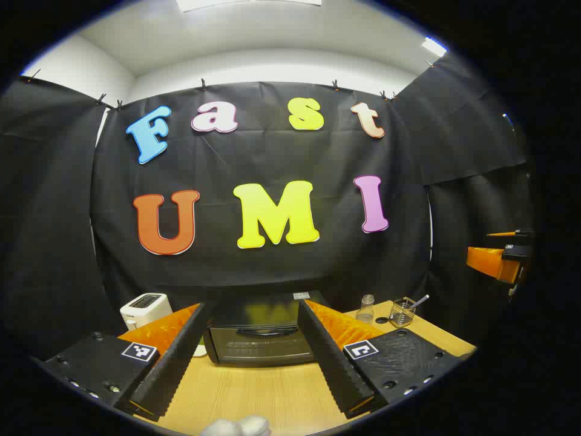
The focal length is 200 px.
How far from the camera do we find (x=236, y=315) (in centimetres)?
39.3

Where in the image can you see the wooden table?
[256, 387]

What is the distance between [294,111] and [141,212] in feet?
2.885

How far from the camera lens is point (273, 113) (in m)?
0.796

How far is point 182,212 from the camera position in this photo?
0.669 metres

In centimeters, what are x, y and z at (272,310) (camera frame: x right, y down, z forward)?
(-3.6, 25.8, 42.2)

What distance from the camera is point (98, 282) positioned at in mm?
465

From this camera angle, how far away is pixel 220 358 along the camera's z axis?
0.335 meters

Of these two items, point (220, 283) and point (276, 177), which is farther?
point (276, 177)

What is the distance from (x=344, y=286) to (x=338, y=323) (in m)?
0.724

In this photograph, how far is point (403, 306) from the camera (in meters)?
0.530

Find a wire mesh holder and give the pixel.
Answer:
[402,312]

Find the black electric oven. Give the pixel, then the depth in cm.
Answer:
(260,334), 33.5 cm

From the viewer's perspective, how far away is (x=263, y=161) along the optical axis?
2.524 feet

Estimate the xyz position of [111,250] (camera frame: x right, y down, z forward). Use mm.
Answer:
(-732, 153, 531)

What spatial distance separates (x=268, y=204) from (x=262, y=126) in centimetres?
41.4

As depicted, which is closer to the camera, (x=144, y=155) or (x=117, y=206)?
(x=117, y=206)

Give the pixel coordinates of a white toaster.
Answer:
[145, 309]

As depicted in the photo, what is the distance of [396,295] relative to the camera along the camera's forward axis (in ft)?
2.653

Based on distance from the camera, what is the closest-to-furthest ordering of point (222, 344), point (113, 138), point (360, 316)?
point (222, 344)
point (360, 316)
point (113, 138)

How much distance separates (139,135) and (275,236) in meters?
0.846
